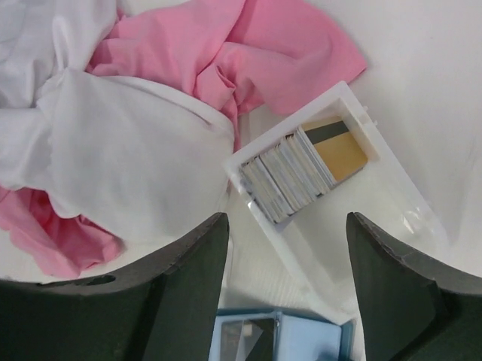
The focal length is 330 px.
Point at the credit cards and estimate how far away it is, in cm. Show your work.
Pixel: (288, 177)
Opposite edges: (283, 138), (321, 195)
Size in pixels = sqrt((321 - 283)^2 + (195 - 138)^2) = 69 px
Real size: about 5.5 cm
Depth = focal length * real size / size in pixels = 330 * 5.5 / 69 = 26.3 cm
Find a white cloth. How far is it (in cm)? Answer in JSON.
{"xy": [123, 150], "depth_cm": 28.6}
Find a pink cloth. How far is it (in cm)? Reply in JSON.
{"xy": [273, 45], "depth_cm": 32.7}
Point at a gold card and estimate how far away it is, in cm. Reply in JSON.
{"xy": [337, 150], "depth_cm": 27.7}
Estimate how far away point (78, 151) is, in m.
0.276
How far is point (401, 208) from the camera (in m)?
0.324
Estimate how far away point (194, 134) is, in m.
0.309
